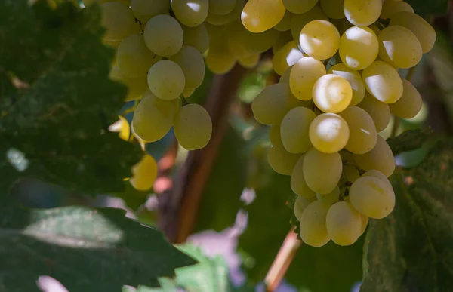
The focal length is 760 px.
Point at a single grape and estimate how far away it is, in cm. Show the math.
Position in the image: (192, 127)
Endpoints: (190, 103), (195, 149)
Span in pixels = sqrt((195 - 190)^2 + (149 - 103)^2) = 46 px
Actual span: about 2.0 cm
Depth = focal length * actual span / span in pixels = 760 * 2.0 / 46 = 33.0 cm
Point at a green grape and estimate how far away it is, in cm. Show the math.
Position in the image: (273, 104)
Endpoints: (254, 117), (290, 92)
Span in pixels = sqrt((290 - 254)^2 + (117 - 92)^2) = 44 px
Actual span: about 1.9 cm
Depth = focal length * actual span / span in pixels = 760 * 1.9 / 44 = 32.8 cm
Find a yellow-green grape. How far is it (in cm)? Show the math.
Position in the image: (153, 117)
Endpoints: (140, 138), (164, 100)
Span in pixels = sqrt((164 - 140)^2 + (138 - 100)^2) = 45 px
Actual span: about 2.0 cm
Depth = focal length * actual span / span in pixels = 760 * 2.0 / 45 = 33.8 cm
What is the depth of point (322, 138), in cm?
30.5
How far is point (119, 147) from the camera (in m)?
0.359
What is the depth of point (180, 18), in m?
0.342
